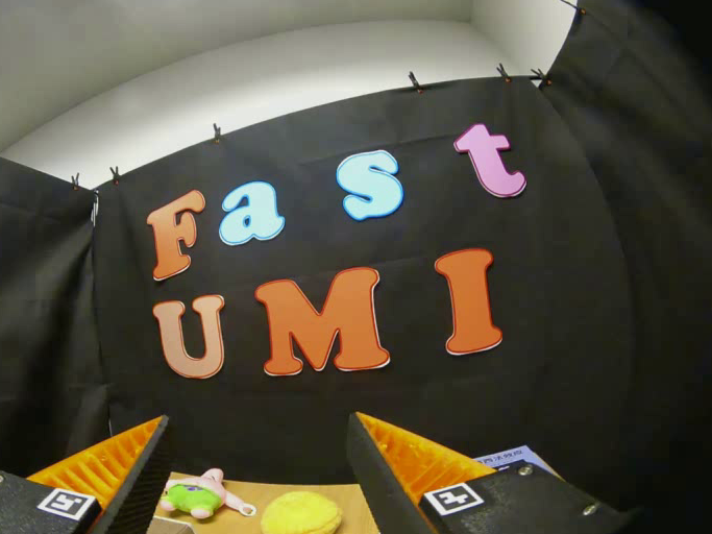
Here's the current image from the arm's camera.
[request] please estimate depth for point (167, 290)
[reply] Somewhere near 1120 millimeters.
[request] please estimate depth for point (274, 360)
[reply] Somewhere near 971 millimeters.
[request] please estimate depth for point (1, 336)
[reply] Somewhere near 623 millimeters.
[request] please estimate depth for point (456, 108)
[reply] Somewhere near 1063 millimeters.
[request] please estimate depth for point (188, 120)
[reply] Somewhere near 1900 millimeters.
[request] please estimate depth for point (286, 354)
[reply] Somewhere near 970 millimeters.
